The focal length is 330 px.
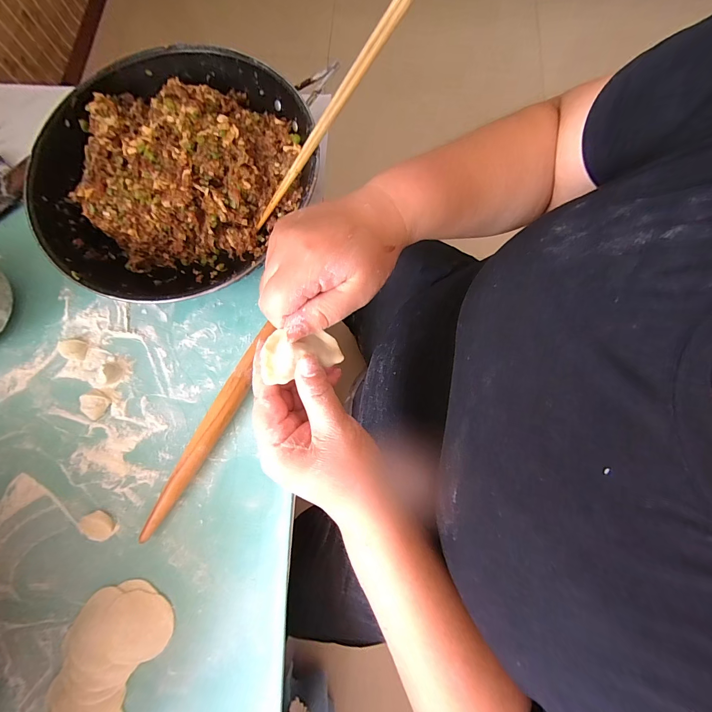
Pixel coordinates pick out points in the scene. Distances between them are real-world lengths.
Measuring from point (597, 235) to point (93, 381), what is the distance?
0.499 metres

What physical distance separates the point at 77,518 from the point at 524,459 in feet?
1.467

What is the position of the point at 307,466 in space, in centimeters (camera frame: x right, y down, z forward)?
(-2.8, 6.4, 19.2)

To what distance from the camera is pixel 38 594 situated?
0.345 metres

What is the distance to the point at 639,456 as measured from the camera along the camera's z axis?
5.44 inches

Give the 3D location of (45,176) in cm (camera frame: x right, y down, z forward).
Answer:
(-34.7, -20.1, 37.4)

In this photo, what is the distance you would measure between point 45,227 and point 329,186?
1755 mm

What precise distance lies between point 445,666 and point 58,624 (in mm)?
392

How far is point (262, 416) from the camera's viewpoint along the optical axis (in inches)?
7.88

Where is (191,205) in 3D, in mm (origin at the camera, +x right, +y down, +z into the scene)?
(-190, -174, 385)

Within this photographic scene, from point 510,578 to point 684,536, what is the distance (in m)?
0.071

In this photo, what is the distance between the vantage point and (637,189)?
170 millimetres

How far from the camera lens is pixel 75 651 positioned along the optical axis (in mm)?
323

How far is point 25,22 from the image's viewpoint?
1.103 m

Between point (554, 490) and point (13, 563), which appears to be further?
point (13, 563)

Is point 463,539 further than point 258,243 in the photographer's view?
No

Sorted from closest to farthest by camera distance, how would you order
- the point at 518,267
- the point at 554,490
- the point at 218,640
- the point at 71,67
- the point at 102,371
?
1. the point at 554,490
2. the point at 518,267
3. the point at 218,640
4. the point at 102,371
5. the point at 71,67

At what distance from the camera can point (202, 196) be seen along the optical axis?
391mm

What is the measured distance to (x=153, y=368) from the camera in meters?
0.400

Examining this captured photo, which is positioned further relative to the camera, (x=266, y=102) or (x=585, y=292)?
(x=266, y=102)

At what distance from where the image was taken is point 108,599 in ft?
1.110

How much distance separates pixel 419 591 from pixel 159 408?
1.100 ft

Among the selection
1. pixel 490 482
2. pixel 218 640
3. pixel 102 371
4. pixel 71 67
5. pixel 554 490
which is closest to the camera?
pixel 554 490
